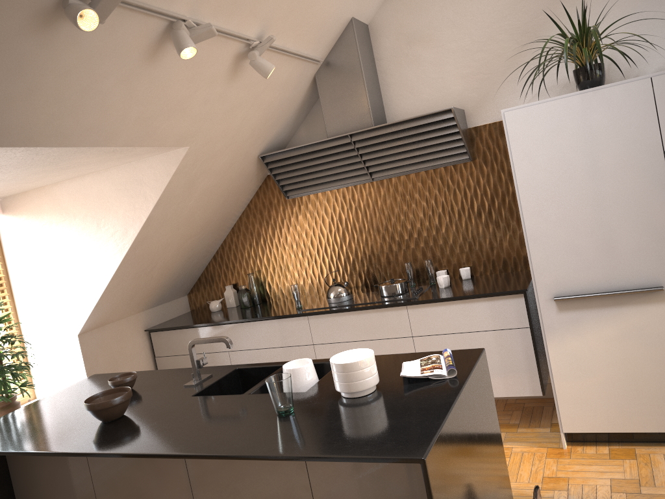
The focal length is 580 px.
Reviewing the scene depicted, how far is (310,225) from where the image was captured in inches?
187

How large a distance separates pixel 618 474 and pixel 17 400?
4.06 meters

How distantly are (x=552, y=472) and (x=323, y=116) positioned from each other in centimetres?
292

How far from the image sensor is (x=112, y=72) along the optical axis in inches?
104

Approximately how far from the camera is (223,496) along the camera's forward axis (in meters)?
2.43

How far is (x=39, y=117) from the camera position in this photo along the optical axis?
2.50 m

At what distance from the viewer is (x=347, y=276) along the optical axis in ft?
15.3

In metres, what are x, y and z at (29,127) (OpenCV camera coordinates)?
(-1.32, -0.43, 2.50)

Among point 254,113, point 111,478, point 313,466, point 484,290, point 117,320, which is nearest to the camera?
point 313,466

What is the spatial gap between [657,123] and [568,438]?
1.87 meters

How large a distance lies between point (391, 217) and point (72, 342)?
256 centimetres

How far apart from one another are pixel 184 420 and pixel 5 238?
2.86 meters

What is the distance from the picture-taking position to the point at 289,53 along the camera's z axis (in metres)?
3.70

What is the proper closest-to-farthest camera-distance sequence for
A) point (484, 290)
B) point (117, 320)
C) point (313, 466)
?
1. point (313, 466)
2. point (484, 290)
3. point (117, 320)

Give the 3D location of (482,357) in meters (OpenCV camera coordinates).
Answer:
(0.65, 0.57, 2.49)

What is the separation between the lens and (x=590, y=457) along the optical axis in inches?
127

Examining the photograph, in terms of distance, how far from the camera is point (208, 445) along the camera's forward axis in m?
2.07

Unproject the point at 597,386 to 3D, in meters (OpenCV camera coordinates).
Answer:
(1.49, 0.91, 3.23)

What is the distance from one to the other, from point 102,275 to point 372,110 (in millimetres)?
2230

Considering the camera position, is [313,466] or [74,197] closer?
[313,466]

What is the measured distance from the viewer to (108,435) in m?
2.39

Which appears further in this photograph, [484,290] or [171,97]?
[484,290]

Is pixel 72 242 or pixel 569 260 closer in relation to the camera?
pixel 569 260
